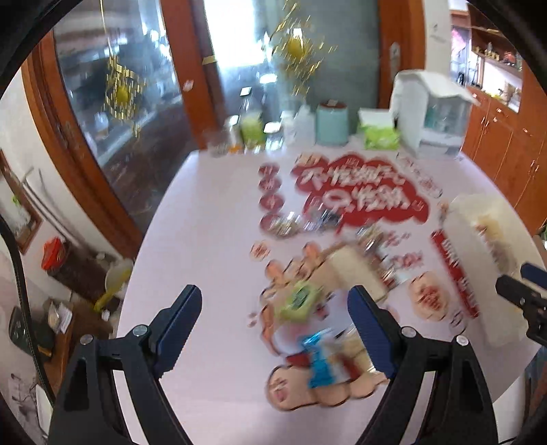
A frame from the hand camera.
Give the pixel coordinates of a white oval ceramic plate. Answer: I don't see the white oval ceramic plate anywhere in the frame.
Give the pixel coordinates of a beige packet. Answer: (356, 270)
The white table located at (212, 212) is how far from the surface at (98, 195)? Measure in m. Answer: about 0.861 m
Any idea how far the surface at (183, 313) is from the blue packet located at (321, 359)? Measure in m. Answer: about 0.209 m
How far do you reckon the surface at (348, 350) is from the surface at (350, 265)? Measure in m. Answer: about 0.138 m
